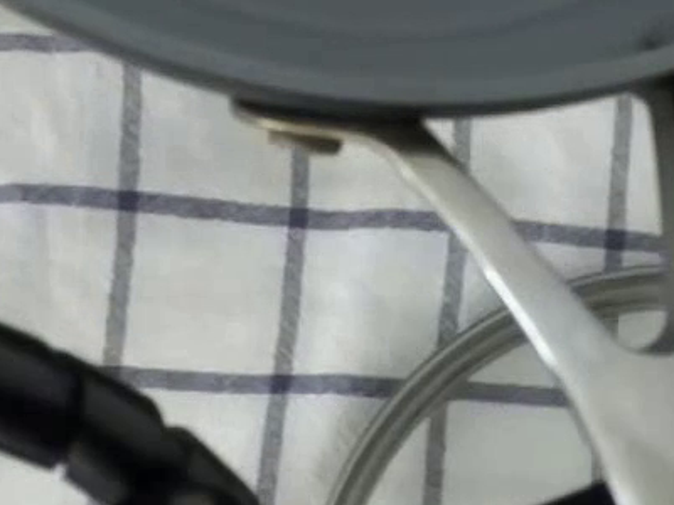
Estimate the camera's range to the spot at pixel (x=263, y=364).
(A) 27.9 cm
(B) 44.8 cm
(A)
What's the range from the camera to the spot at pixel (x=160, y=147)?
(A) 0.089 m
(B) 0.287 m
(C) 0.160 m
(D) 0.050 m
(B)
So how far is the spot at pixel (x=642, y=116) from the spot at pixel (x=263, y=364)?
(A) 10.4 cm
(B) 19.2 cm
(A)
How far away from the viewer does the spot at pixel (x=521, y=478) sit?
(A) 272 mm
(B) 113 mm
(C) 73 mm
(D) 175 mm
(A)
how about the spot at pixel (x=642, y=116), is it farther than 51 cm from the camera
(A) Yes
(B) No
(B)
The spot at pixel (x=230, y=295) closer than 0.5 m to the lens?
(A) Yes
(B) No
(A)
